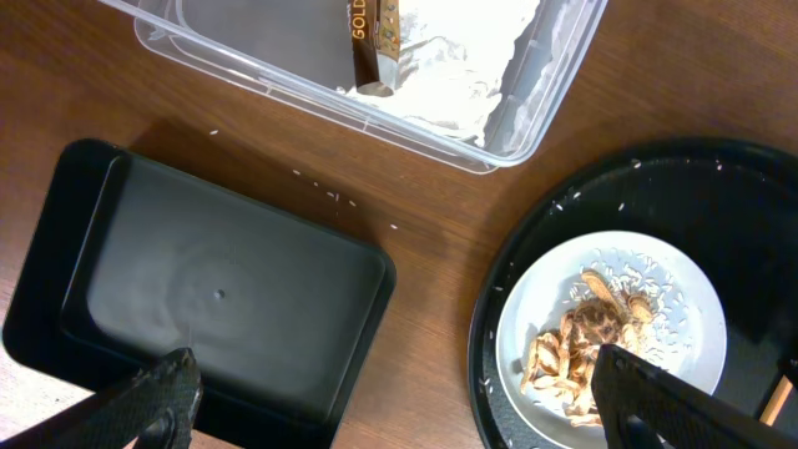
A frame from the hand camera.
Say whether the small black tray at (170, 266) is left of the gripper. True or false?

True

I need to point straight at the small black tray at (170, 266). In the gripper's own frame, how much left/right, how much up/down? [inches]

8in to the left, 4in down

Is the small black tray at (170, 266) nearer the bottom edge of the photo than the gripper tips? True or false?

False

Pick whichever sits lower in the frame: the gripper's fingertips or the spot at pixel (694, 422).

The spot at pixel (694, 422)

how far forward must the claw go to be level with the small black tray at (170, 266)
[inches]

9in

